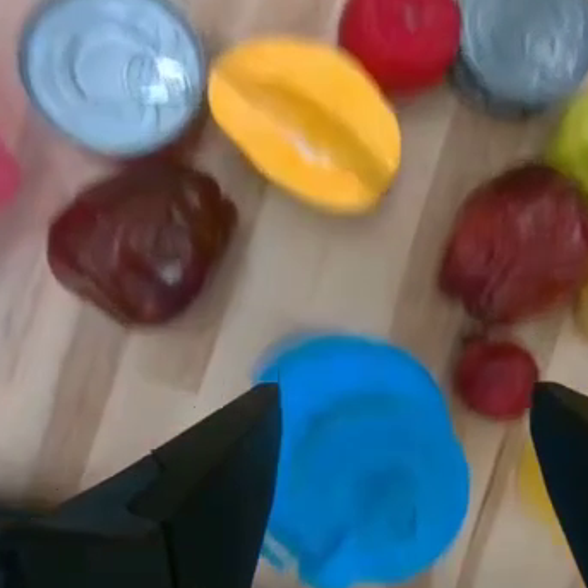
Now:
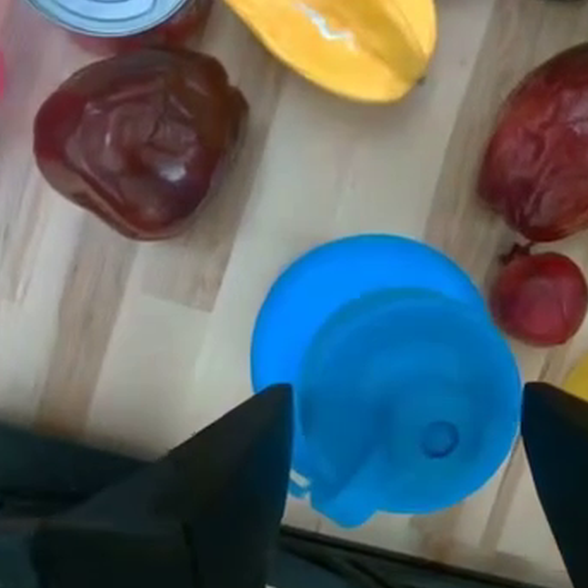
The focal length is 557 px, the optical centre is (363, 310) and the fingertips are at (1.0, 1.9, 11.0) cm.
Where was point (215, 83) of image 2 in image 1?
[209, 197]
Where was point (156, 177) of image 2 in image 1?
[156, 278]
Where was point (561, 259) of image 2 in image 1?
[513, 347]
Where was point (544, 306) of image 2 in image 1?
[500, 386]
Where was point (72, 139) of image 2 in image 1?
[84, 246]
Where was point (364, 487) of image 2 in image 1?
[344, 560]
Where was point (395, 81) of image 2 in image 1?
[365, 191]
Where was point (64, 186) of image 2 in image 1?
[70, 283]
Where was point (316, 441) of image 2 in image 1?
[300, 515]
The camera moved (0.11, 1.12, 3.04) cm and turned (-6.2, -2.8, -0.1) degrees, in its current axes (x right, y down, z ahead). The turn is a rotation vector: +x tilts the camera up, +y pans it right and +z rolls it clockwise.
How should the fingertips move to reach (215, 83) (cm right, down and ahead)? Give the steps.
Match in image 1: (209, 197)
Lens distortion: small
Corrected for the turn = (209, 197) rotated by (6.2, 2.8, 0.1) degrees = (234, 134)
Parallax in y = 134 - 83 = 51 px
Pixels from centre = 134 - 310 = -176 px
Depth = (focal length · move down - pixels from centre · move ahead) / parallax = (557 · 1.12 - (-176) · 3.04) / 51 = (623.84 - (-535.04)) / 51 = 1158.88 / 51 = 22.7 cm
Right of the camera = (x - centre x) · depth / focal length = (215 - 363) · 22.7 / 557 = -6.0 cm
Down from the camera = (y - centre y) · depth / focal length = (83 - 310) · 22.7 / 557 = -9.3 cm
Offset = (right, down, depth) - fingertips = (-6.0, -9.3, 22.7) - (1.0, 1.9, 11.0) = (-7.0, -11.2, 11.7) cm
Is that point where the fingertips would close? no
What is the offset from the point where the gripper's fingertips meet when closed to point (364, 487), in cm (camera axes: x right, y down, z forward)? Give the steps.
Match in image 1: (344, 560)
Lens distortion: small
Corrected for the turn = (344, 560) rotated by (6.2, 2.8, 0.1) degrees = (371, 491)
Parallax in x = 371 - 364 = 7 px, too small to triangulate
Depth ≈ 10.4 cm
Right of the camera = (x - centre x) · depth / focal length = (364 - 363) · 10.4 / 557 = 0.0 cm
Down from the camera = (y - centre y) · depth / focal length = (487 - 310) · 10.4 / 557 = 3.3 cm
Offset = (right, down, depth) - fingertips = (0.0, 3.3, 10.4) - (1.0, 1.9, 11.0) = (-1.0, 1.4, -0.6) cm
Is that point where the fingertips would close? maybe
